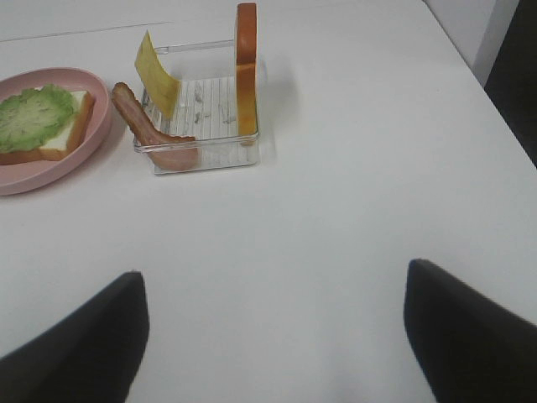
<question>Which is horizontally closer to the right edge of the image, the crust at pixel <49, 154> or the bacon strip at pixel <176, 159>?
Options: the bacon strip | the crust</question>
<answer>the bacon strip</answer>
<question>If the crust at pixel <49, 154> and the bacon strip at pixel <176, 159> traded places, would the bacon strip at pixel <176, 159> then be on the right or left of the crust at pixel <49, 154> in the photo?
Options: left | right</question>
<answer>left</answer>
